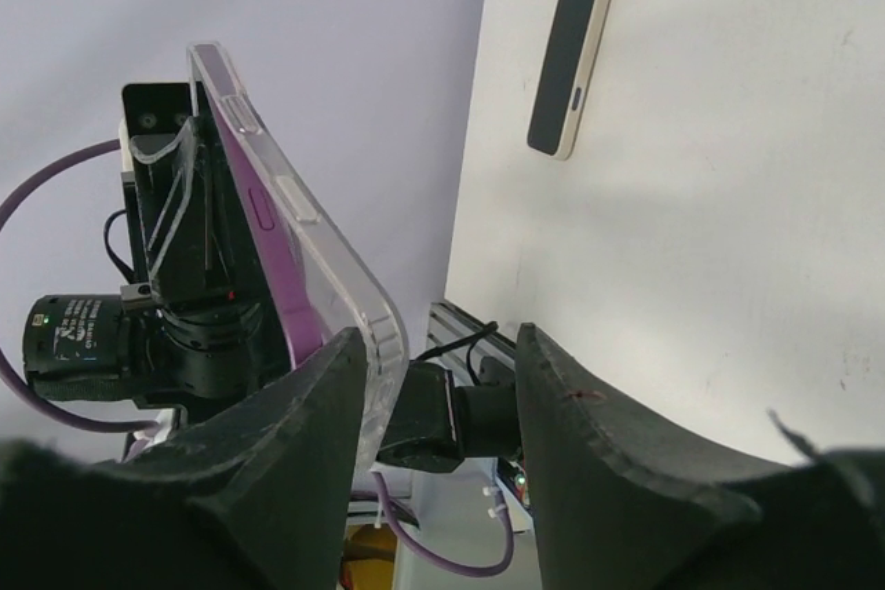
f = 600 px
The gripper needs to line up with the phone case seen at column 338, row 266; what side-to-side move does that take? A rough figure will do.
26 millimeters to the left.
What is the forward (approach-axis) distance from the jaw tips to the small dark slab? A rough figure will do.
369 millimeters.
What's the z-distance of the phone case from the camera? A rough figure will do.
147 millimeters.
